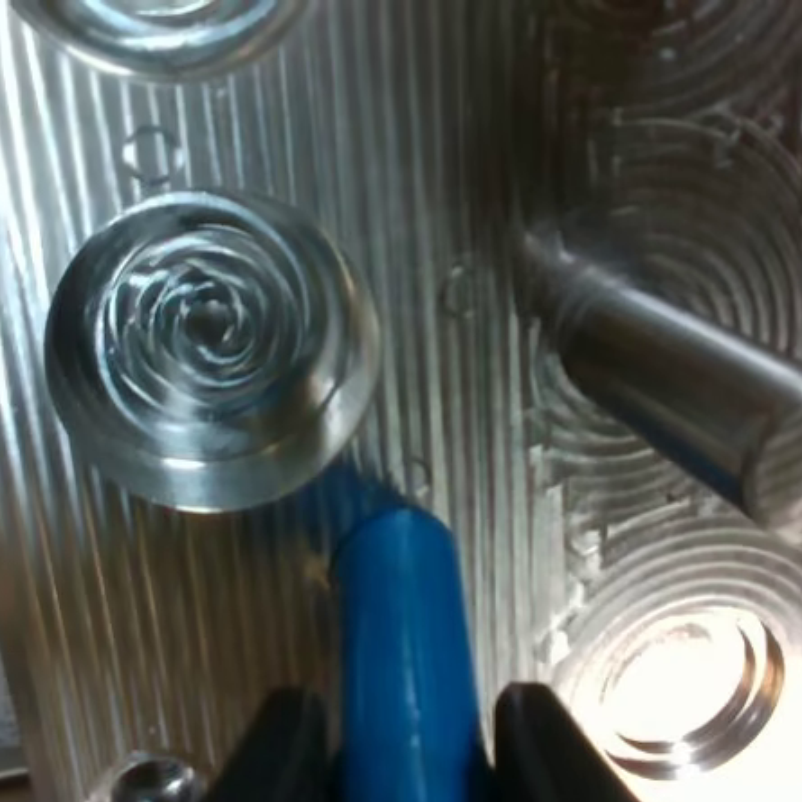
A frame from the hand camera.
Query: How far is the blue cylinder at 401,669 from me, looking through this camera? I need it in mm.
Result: Approx. 113 mm
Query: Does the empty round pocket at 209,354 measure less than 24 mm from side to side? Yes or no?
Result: No
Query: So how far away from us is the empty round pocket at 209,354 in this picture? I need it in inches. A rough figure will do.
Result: Approx. 6 in
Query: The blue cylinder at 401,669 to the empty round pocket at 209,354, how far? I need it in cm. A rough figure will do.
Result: Approx. 5 cm
